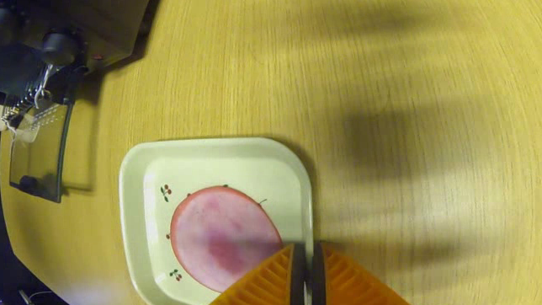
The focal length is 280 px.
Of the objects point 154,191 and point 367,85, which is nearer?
point 367,85

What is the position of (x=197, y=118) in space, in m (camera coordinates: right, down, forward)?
(-0.053, -0.027, 0.190)

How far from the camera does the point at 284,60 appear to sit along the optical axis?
165 millimetres

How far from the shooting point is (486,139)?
0.370 feet

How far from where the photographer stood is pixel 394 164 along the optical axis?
0.440ft

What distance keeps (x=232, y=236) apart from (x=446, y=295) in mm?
136

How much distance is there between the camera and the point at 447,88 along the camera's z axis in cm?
12.3

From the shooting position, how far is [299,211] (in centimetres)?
15.4

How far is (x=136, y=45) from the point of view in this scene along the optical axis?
235mm

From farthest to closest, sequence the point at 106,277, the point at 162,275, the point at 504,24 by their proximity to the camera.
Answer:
the point at 106,277 → the point at 162,275 → the point at 504,24

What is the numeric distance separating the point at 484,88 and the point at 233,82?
0.156 m

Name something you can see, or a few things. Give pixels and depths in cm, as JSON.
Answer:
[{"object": "pale square plate", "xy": [220, 162], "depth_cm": 17.5}, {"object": "wooden table", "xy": [434, 77], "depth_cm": 12.6}]

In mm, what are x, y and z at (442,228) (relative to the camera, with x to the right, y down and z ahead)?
(88, 48, 120)

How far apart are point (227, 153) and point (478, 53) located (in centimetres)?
16.8

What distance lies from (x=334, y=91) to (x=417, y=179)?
7.3cm

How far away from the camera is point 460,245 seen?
114 mm

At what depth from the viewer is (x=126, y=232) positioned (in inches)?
7.49
